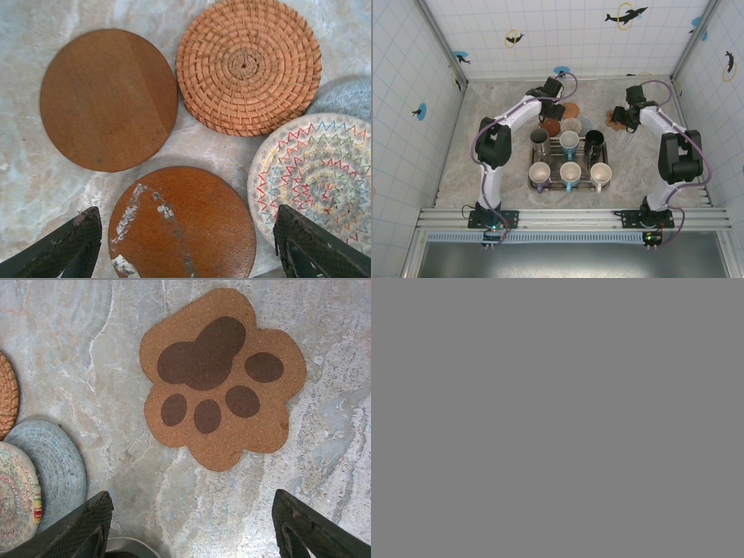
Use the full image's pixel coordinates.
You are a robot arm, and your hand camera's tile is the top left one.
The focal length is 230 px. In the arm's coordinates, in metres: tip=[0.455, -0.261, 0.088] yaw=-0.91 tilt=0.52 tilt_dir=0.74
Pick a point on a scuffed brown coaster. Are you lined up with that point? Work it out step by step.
Scuffed brown coaster: pixel (197, 199)
Where the gripper would land: (192, 188)
Error right in the image ≈ 0.004 m
Error up in the image ≈ -0.008 m
Image right, in the arm's axes = (cos(yaw), sin(yaw)) = (cos(-0.91), sin(-0.91)) = (0.614, -0.790)
Image up, in the arm's axes = (-sin(yaw), cos(yaw)) = (0.790, 0.614)
Move = error right × image right + error up × image up = 0.004 × (0.614, -0.790) + (-0.008) × (0.790, 0.614) = (-0.004, -0.008) m
Goal = tip + move = (0.455, -0.261) + (-0.004, -0.008) = (0.451, -0.269) m
Length of the move = √((-0.004)² + (-0.008)²) = 0.009 m
Lined up (within 0.02 m)? 0.009 < 0.02, so yes
